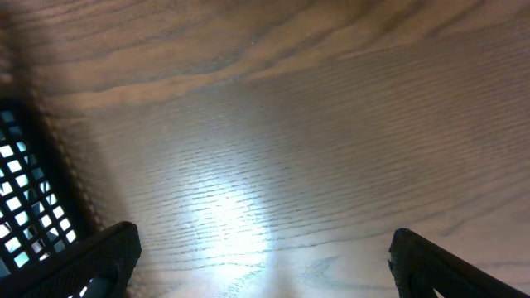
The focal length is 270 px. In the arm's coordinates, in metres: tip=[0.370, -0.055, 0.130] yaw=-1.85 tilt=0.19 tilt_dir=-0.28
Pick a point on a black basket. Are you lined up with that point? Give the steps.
Black basket: pixel (25, 182)
Spot straight below the gripper: (263, 148)
Gap right in the image ~ -0.190 m
Gap up in the image ~ -0.022 m
Image right, in the arm's axes = (cos(yaw), sin(yaw)) = (cos(-1.85), sin(-1.85)) = (-0.276, -0.961)
Image up, in the arm's axes = (-sin(yaw), cos(yaw)) = (0.961, -0.276)
Move = gap right * image right + gap up * image up = -0.190 * (-0.276, -0.961) + (-0.022) * (0.961, -0.276) = (0.031, 0.189) m
Target = tip + move = (0.370, -0.055) + (0.031, 0.189) = (0.401, 0.134) m
Distance to move = sqrt(0.031**2 + 0.189**2) = 0.192 m
Lined up (within 0.02 m)? 0.192 >= 0.02, so no
